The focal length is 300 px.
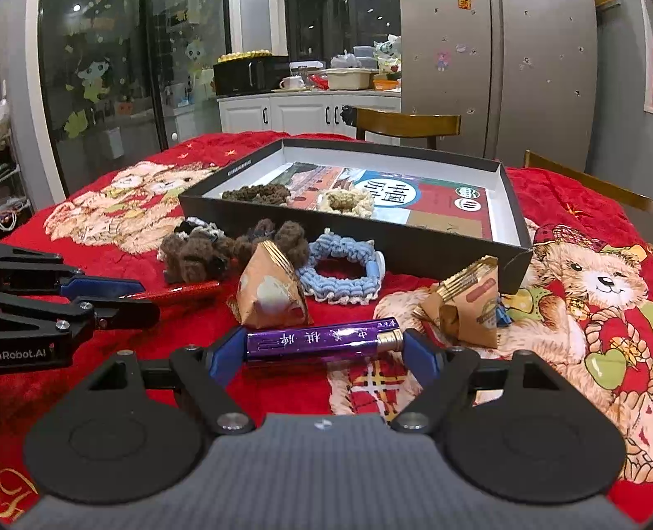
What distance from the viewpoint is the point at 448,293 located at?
0.505ft

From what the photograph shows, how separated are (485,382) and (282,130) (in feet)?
6.786

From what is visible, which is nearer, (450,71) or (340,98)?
(450,71)

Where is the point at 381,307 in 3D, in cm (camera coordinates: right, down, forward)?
(3.7, 2.8, 20.1)

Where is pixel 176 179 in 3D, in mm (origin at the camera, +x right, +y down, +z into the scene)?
(-250, -142, 459)

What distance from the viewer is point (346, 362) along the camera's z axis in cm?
16.2

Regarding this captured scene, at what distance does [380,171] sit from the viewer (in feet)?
1.289

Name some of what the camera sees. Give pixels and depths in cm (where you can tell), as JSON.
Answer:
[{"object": "dark brown crocheted scrunchie", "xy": [257, 194]}, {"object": "cream crocheted scrunchie", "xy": [348, 202], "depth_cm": 29.9}, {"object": "pale blue braided bracelet", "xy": [340, 268]}, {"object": "brown fuzzy bow hair clip", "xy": [195, 256], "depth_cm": 20.1}]

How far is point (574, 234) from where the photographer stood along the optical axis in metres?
0.261

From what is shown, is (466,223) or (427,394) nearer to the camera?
(427,394)

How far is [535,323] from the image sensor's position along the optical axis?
6.93 inches

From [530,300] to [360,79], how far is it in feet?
6.094

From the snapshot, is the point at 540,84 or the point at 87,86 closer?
the point at 540,84

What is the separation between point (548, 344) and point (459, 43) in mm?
1330

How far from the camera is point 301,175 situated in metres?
0.394

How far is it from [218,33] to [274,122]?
40.74 inches

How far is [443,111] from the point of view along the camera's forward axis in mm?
1166

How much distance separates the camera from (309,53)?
196.5cm
